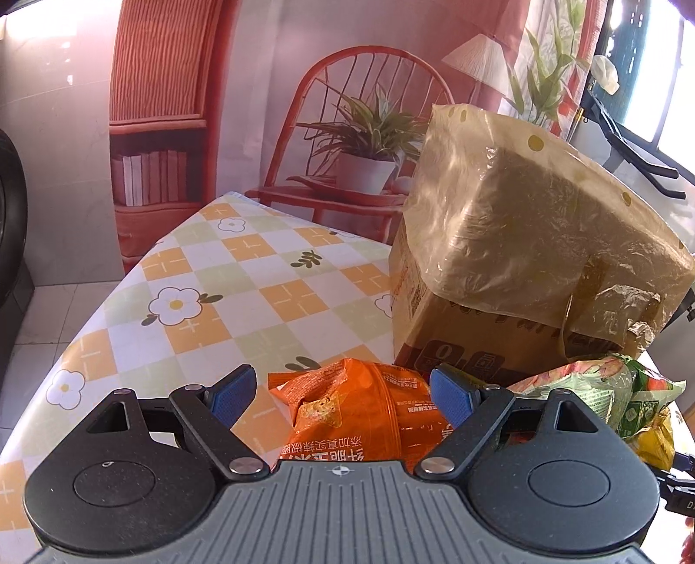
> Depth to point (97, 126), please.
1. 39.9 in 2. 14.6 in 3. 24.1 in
3
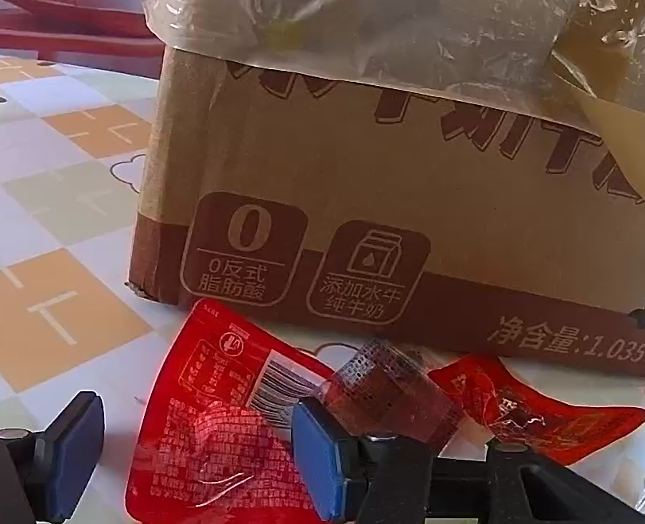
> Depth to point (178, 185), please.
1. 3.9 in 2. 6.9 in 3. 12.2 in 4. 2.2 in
2
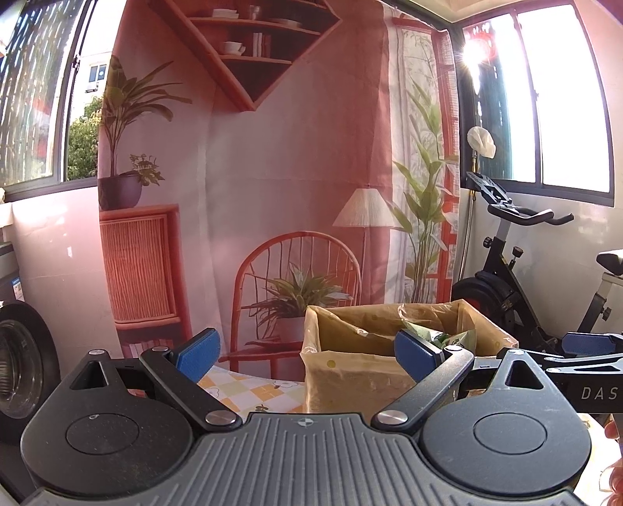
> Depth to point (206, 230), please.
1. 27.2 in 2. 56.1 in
1
